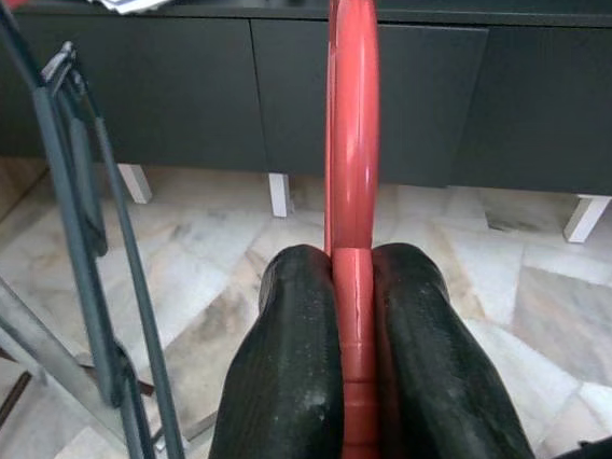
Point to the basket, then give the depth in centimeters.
I can't see the basket here.
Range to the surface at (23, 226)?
About 115.5 centimetres.
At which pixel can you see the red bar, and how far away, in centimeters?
(353, 142), 8.8 centimetres
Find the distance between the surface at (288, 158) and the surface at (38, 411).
About 66.9 centimetres.
